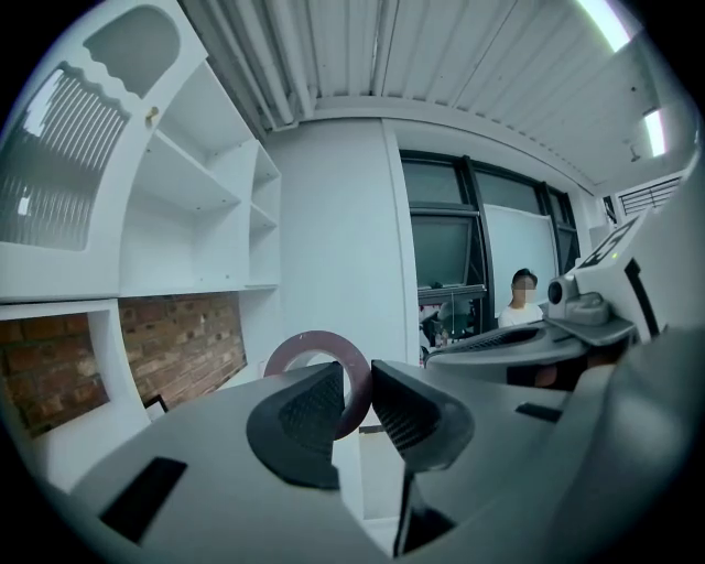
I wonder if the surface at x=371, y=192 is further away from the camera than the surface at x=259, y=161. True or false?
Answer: true
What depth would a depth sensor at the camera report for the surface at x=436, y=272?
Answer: 1623 mm
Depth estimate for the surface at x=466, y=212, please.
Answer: 1426 mm
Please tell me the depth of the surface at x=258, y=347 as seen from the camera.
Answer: 782 mm
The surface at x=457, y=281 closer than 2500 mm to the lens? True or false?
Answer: true
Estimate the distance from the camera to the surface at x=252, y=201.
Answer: 767 mm
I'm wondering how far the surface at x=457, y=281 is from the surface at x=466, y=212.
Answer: 737 mm
